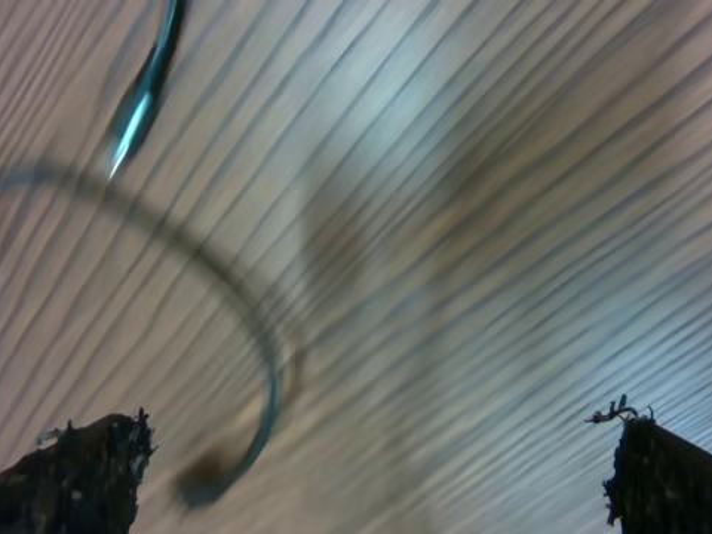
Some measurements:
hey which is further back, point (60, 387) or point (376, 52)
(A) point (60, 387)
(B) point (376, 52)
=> (A)
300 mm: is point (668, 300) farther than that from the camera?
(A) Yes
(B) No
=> (B)
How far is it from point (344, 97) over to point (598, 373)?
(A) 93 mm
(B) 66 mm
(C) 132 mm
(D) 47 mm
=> (C)
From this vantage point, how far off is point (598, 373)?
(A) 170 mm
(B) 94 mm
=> (A)
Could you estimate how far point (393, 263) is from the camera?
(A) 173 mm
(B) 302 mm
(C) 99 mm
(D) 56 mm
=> (A)
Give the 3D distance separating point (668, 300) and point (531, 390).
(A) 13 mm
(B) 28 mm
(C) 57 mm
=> (C)
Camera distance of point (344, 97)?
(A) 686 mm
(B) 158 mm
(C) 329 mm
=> (B)
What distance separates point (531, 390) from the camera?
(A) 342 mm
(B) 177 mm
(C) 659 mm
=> (B)
